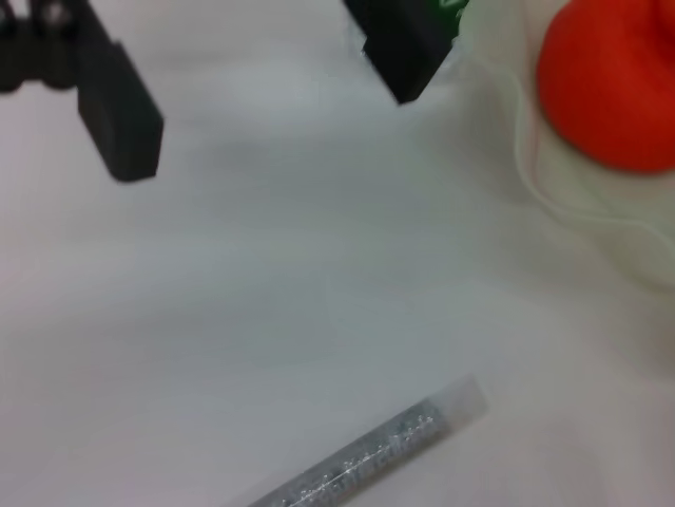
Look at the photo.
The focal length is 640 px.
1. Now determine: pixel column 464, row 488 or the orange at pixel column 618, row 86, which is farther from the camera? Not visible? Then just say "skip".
the orange at pixel column 618, row 86
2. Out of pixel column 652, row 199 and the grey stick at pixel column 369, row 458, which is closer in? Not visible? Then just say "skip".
the grey stick at pixel column 369, row 458
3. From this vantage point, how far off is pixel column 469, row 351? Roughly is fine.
24 cm
